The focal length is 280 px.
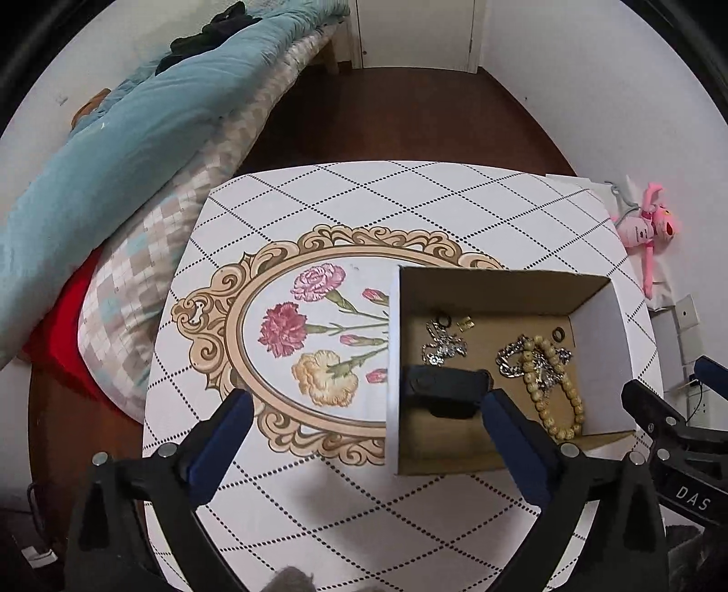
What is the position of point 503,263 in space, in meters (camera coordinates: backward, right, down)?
(-0.244, 0.132, -0.044)

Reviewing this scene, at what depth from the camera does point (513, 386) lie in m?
0.197

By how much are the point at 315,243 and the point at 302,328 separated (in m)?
0.088

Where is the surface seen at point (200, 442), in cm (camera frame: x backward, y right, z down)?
(-6.9, -5.2, 4.2)

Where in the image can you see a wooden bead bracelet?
(546,401)

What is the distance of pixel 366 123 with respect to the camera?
3.562ft

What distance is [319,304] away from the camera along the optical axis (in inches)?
9.37

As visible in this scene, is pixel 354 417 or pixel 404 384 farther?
pixel 354 417

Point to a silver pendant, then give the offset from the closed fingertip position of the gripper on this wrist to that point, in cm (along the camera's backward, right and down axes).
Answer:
(444, 349), offset (-8.3, 6.2, -0.3)

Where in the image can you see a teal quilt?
[114, 160]

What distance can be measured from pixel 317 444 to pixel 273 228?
0.707 ft

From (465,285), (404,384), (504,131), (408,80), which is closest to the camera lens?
(404,384)

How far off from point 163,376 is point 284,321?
14.1 cm

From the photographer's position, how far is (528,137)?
103.8 centimetres

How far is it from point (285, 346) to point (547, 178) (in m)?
0.387

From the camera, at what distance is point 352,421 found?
0.648 ft

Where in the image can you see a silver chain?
[510, 360]

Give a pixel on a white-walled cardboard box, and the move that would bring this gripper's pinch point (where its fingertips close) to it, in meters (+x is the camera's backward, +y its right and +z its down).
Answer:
[392,364], offset (-0.012, 0.014, -0.006)

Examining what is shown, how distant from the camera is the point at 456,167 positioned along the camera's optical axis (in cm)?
30.2

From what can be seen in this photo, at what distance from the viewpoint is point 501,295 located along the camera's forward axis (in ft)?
0.622

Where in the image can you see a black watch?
(446, 387)

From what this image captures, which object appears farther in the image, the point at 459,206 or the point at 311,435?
the point at 459,206

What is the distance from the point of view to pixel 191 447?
0.066 meters
